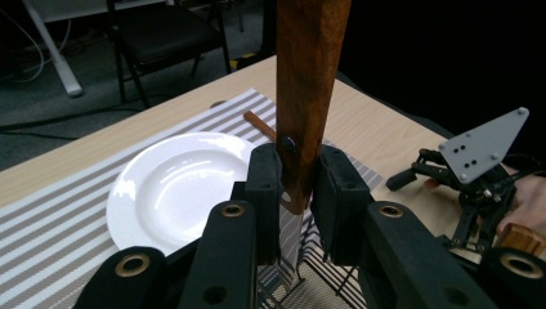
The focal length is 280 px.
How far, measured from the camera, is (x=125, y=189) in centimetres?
34.1

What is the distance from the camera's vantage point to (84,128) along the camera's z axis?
1366 mm

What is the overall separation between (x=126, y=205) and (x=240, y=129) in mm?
212

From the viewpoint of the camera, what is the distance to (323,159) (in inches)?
3.68

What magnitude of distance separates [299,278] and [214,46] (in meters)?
1.109

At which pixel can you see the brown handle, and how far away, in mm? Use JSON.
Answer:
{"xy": [304, 90], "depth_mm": 75}

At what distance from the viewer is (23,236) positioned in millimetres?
327

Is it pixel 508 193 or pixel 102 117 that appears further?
pixel 102 117

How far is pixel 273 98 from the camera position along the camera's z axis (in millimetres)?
539

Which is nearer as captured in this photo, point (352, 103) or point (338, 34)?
point (338, 34)

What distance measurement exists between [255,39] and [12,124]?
5.129ft

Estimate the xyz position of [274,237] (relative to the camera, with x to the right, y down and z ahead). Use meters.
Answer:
(0.000, 0.024, 0.080)

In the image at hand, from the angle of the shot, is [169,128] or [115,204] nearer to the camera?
[115,204]

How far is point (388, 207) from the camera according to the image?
0.072 metres

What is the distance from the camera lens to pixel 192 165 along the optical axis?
0.395 m

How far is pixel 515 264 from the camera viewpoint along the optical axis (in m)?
0.058

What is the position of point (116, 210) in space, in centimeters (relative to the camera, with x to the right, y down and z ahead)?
(-18.0, 6.4, 32.0)

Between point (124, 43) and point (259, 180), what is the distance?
3.960 feet
